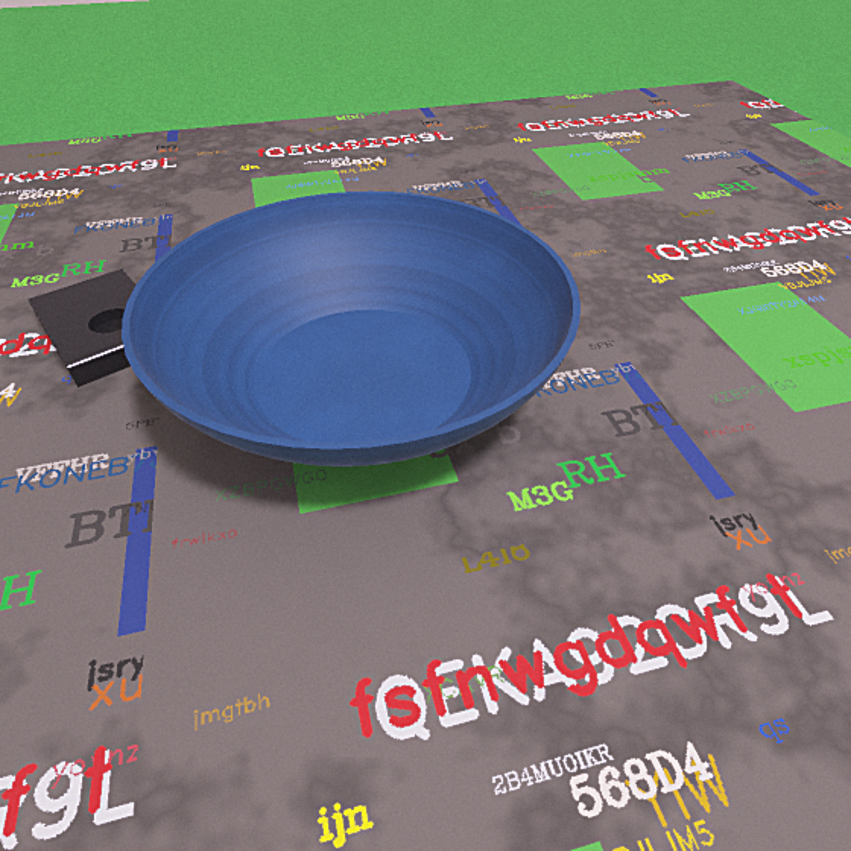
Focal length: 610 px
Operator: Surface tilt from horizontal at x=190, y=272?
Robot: 61°
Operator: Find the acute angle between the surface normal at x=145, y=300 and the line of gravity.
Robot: 72°
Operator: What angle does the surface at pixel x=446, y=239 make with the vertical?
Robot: 37°
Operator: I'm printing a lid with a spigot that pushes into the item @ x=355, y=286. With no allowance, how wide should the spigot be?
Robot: 0.174 metres
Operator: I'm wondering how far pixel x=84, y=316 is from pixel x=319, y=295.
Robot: 0.113 metres
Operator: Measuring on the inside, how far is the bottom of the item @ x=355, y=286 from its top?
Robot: 0.044 metres
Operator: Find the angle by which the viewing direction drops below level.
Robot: 45°
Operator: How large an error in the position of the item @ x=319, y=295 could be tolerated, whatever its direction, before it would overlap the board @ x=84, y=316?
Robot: 0.023 metres
